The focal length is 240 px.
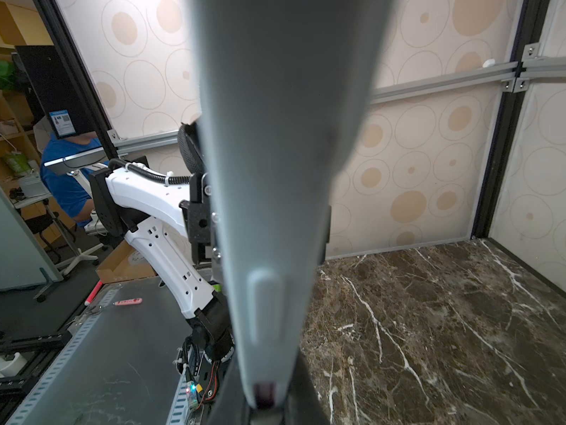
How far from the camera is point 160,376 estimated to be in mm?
508

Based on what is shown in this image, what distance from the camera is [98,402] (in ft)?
1.571

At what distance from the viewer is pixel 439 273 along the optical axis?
64.9 cm

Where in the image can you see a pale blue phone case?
(278, 184)

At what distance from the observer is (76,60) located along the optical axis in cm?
52.4

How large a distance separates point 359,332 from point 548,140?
58.9 cm

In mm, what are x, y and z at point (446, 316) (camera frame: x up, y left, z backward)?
(-213, -356, -548)

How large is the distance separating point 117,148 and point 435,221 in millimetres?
969

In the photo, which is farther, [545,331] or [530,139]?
[530,139]

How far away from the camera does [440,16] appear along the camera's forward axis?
55.6cm

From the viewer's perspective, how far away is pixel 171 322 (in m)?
0.629

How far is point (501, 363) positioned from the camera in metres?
0.459

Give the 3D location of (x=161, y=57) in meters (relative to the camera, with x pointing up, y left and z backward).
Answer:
(0.349, 0.294, -0.549)

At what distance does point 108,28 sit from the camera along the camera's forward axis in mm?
516

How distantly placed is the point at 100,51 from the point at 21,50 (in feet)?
0.796

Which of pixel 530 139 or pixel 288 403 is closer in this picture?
pixel 288 403

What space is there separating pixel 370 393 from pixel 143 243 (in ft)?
1.580

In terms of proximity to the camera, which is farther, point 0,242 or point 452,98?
point 0,242
